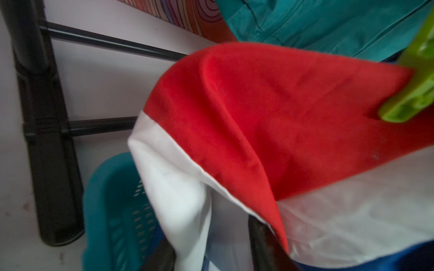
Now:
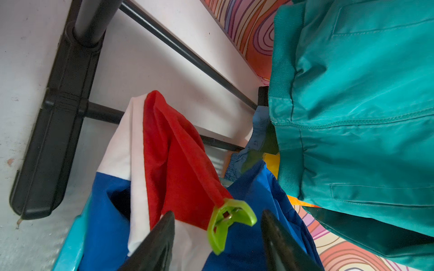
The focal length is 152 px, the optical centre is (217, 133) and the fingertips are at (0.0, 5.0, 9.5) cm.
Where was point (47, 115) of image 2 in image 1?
[34, 147]
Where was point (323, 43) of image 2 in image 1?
out of view
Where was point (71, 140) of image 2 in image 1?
[69, 160]
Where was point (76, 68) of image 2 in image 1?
[40, 95]
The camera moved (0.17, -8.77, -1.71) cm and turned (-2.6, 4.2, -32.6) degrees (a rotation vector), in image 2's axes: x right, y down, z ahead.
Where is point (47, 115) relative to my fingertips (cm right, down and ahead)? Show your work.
In image 1: (34, 147)
Lens distortion: small
Corrected for the turn = (34, 147) rotated by (2.6, -4.2, 32.6) degrees = (28, 26)
Disparity in y = 26 - 115 = -89 px
Pixels from centre = 26 - 133 = -107 px
Depth = (focal length * move down - pixels from centre * move ahead) / disparity = (152 * (-8.77) - (-107) * (-1.71)) / (-89) = (-1333.04 - 182.97) / (-89) = -1516.01 / (-89) = 17.0 cm
Right of the camera ≈ -19.2 cm
Down from the camera ≈ -1.8 cm
From the fingertips = (right, down, depth) - fingertips = (-19.2, -1.8, 17.0) - (0.0, 5.0, 9.5) = (-19.2, -6.8, 7.5) cm
Would closing now pinch that exact spot? no
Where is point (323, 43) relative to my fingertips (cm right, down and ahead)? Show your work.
In image 1: out of view, so can't triangulate
Estimated depth ≈ 15.9 cm
Right of the camera ≈ 11.1 cm
Down from the camera ≈ -8.9 cm
From the fingertips = (right, down, depth) - fingertips = (11.1, -8.9, 15.9) - (0.0, 5.0, 9.5) = (11.1, -13.9, 6.4) cm
Would closing now pinch that exact spot? no
